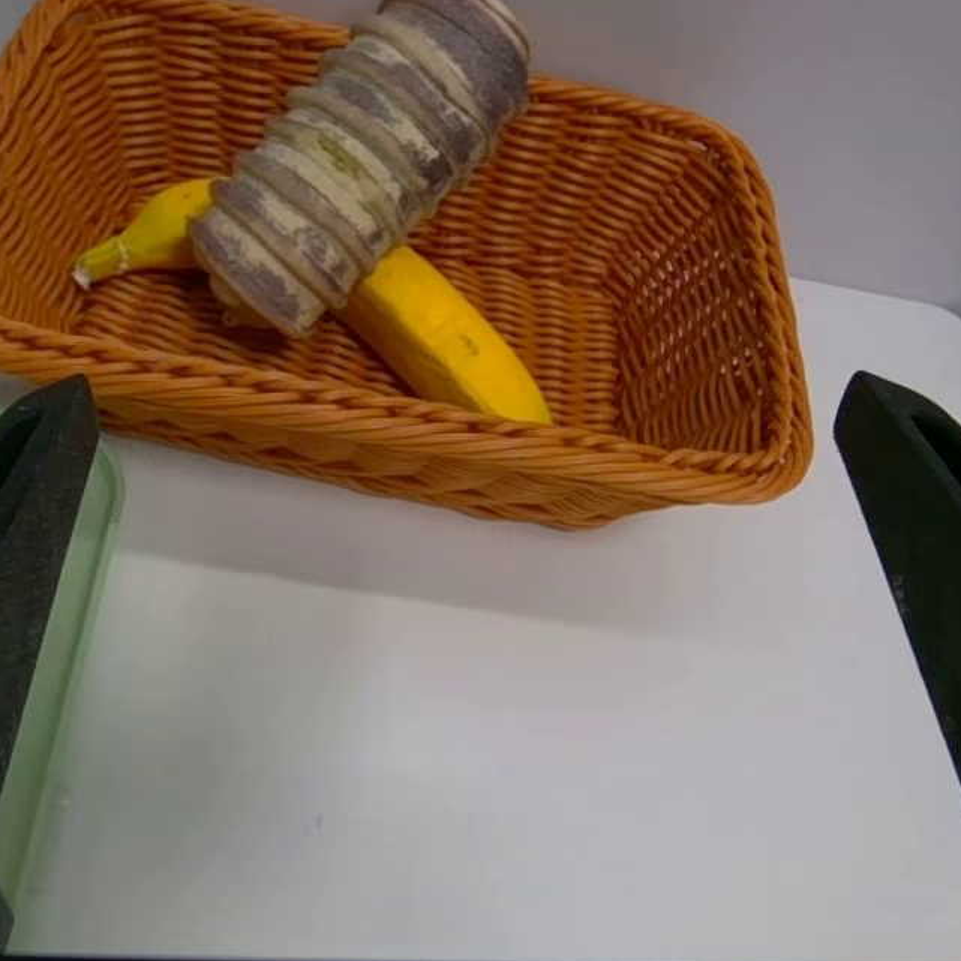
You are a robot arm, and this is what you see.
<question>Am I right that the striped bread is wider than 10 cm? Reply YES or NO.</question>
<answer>NO.</answer>
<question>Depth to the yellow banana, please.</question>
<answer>36.3 cm.</answer>
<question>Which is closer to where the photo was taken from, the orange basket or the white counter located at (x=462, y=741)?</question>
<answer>The white counter.</answer>
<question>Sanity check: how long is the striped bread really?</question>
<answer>15.4 cm.</answer>
